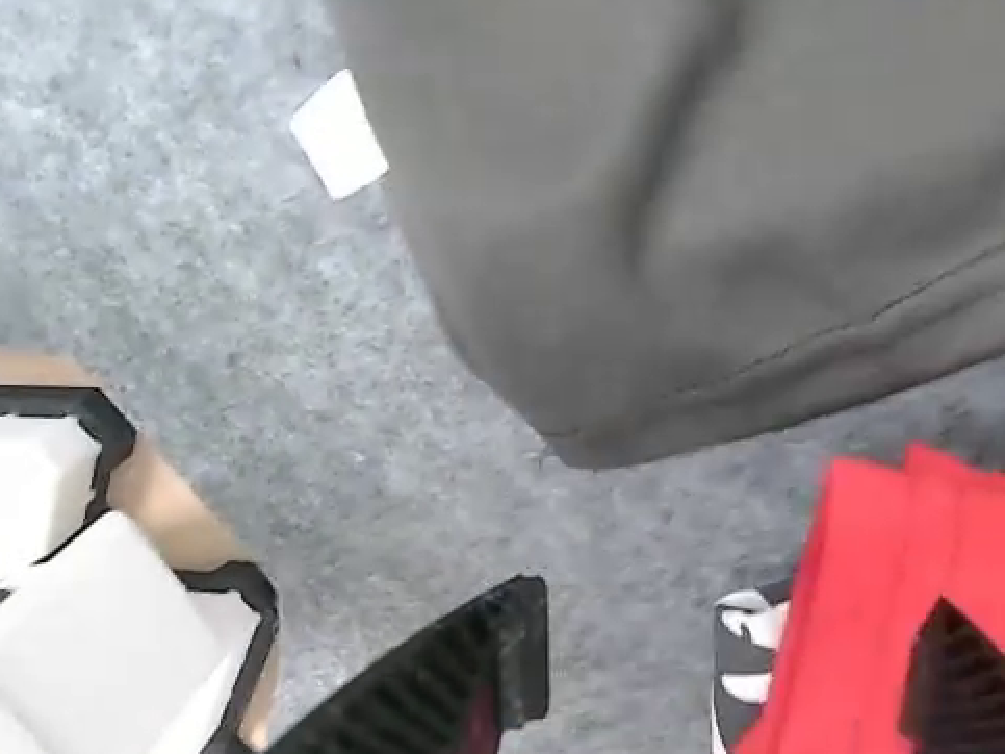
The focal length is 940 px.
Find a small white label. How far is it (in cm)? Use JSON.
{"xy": [331, 128], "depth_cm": 17.3}
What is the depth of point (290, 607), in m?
0.233
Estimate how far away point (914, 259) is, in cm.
16.8
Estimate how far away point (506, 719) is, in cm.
12.0
